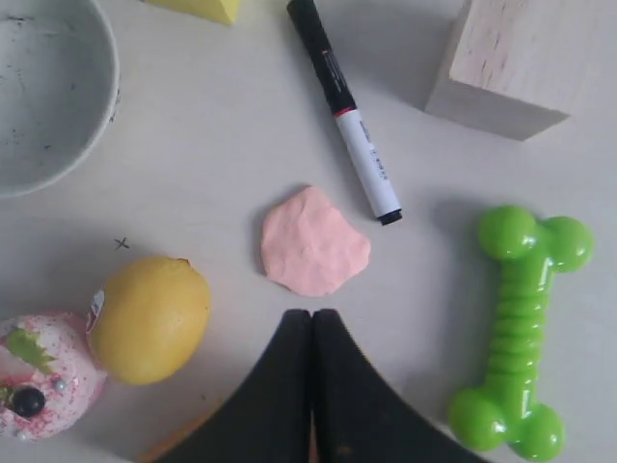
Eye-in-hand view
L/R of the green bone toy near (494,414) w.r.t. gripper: right
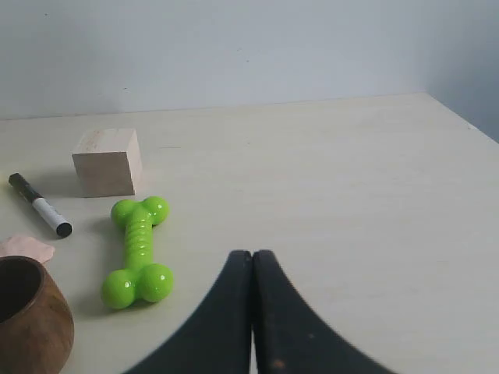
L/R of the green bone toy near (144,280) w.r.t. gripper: left
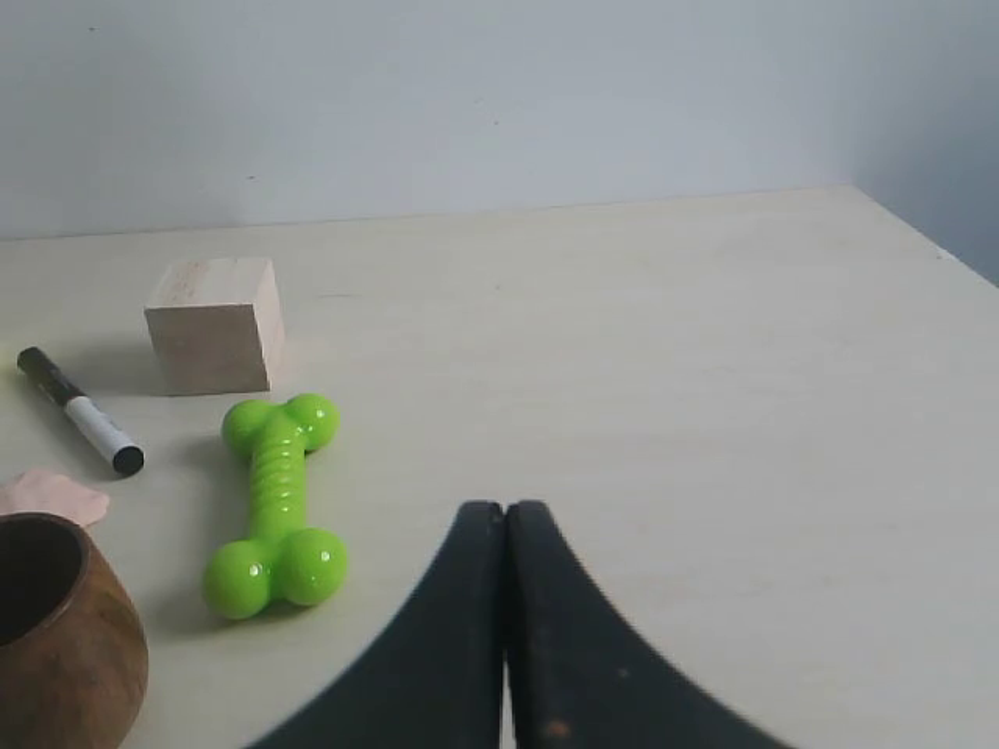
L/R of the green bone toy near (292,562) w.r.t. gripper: left
